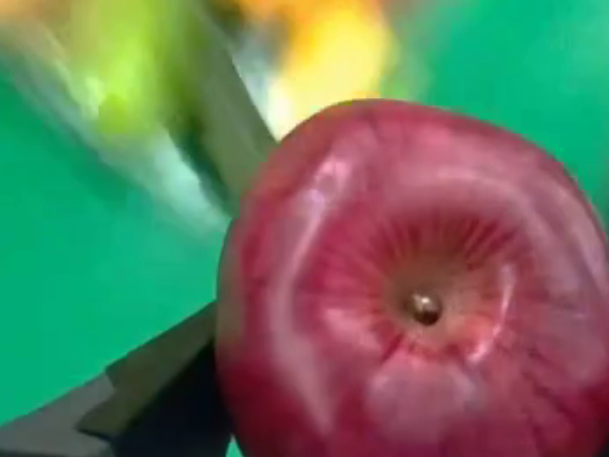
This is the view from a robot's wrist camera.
Wrist image vertical direction from the gripper axis for the round dark-red toy apple at x=423, y=313	Up.
